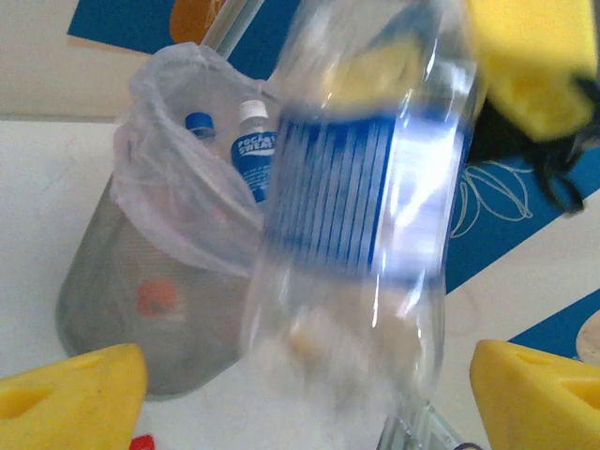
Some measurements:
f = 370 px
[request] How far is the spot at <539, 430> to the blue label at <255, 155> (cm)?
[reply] approx 29.8 cm
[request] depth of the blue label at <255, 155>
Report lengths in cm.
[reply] Roughly 33.5 cm from the viewpoint.
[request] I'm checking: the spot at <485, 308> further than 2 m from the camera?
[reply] No.
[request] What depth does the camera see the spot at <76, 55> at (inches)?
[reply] Approximately 21.5 in.
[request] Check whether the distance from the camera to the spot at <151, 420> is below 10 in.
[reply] No.
